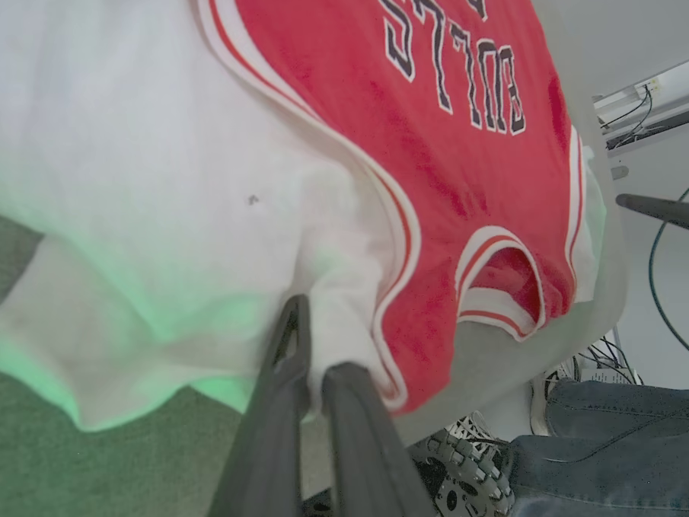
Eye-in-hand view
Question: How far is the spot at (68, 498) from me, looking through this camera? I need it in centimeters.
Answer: Roughly 9.4 centimeters.

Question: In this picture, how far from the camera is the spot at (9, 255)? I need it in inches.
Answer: Approximately 3.7 inches.

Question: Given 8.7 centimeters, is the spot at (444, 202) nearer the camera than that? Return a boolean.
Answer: False

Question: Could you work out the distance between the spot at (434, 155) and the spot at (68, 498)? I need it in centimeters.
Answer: Close to 19.0 centimeters.

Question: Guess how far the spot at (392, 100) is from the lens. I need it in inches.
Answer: Looks like 6.8 inches.

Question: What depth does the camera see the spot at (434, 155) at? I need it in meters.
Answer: It's about 0.187 meters away.

